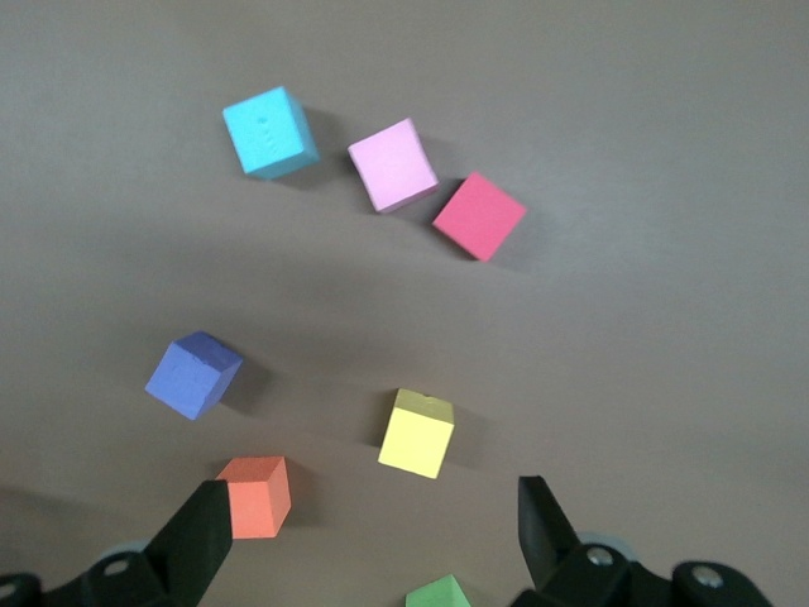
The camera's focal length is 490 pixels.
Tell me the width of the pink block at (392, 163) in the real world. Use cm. 5.9 cm
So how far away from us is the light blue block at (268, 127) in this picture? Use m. 0.433 m
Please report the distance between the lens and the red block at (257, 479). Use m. 0.491 m
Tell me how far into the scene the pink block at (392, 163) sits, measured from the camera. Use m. 0.434 m
